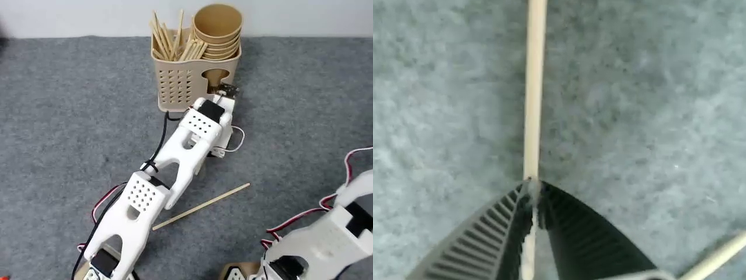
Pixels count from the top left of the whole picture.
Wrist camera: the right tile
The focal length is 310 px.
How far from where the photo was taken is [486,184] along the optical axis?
5.05 inches

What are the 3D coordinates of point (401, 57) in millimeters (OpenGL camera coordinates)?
(-56, 29, -110)

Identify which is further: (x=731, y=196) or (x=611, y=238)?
(x=731, y=196)

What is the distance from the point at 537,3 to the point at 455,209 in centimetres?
8.8

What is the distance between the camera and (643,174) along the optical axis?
128 mm

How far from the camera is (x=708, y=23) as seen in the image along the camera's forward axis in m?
0.109

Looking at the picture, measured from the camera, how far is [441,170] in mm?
126

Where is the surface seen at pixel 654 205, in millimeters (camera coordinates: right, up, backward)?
(40, -28, -133)

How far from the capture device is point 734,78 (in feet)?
0.378

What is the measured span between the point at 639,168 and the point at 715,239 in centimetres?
5.1

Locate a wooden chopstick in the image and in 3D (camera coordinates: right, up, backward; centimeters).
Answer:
(535, 75), at (-0.9, 2.3, -11.2)

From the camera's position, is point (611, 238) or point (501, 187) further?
point (501, 187)

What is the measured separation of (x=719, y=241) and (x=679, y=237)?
18 mm

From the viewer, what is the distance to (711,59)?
0.370ft

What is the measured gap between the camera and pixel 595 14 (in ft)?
0.350

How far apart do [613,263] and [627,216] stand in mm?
52

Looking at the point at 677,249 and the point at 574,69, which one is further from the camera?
the point at 677,249

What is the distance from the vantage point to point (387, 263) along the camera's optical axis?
14.1 cm
